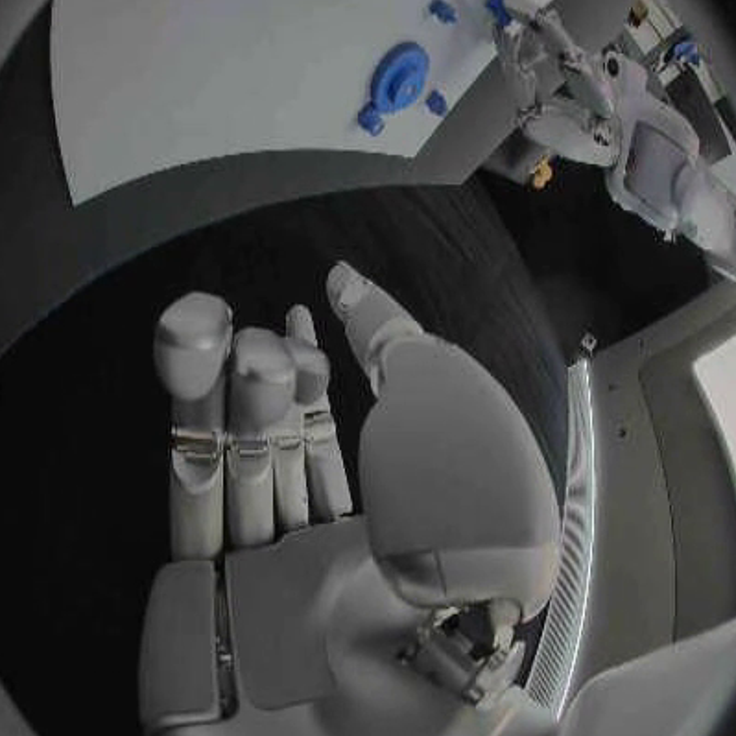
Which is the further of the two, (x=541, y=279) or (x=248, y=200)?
(x=541, y=279)

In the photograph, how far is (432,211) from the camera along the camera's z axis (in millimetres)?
1406

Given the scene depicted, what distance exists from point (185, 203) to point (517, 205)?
271.3 centimetres

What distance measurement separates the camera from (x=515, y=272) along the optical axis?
73.25 inches

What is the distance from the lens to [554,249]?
194.5 centimetres

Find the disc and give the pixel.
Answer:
(401,74)

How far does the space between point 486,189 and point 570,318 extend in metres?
1.296

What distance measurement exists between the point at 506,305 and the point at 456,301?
600 mm

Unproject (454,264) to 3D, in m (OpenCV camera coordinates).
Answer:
(0.514, -0.487, 1.380)

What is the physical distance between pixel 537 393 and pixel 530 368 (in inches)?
6.69

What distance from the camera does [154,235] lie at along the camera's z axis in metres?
0.140

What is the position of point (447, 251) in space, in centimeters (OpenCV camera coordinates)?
(47.1, -54.8, 137.4)

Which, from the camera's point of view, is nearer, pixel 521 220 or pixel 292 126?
pixel 292 126

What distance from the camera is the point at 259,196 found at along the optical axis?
0.206m

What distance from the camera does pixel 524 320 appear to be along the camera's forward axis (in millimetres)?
1747

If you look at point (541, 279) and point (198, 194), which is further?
point (541, 279)

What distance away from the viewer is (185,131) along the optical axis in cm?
9.8

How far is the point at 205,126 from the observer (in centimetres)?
10.6
